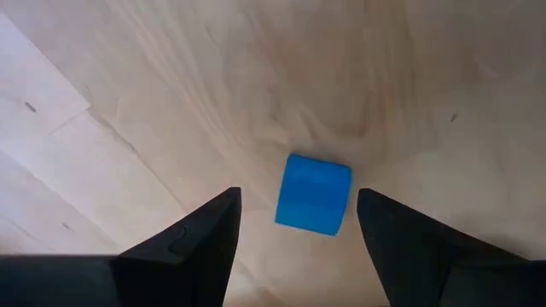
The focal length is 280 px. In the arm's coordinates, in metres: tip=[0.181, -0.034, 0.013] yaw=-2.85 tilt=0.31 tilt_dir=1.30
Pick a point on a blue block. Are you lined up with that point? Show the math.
Blue block: at (313, 194)
Where the gripper would land: (302, 190)
Gap right in the picture: about 0.005 m
Gap up in the picture: about -0.001 m
Picture right, in the arm's axes = (cos(yaw), sin(yaw)) = (cos(-2.85), sin(-2.85)) = (-0.958, -0.287)
Picture up, in the arm's axes = (-sin(yaw), cos(yaw)) = (0.287, -0.958)
Move = gap right * picture right + gap up * picture up = 0.005 * (-0.958, -0.287) + (-0.001) * (0.287, -0.958) = (-0.005, 0.000) m
Goal = tip + move = (0.181, -0.034) + (-0.005, 0.000) = (0.176, -0.034) m
Distance to move = sqrt((-0.005)^2 + 0.000^2) = 0.005 m
Lined up (within 0.02 m)? 0.005 < 0.02, so yes
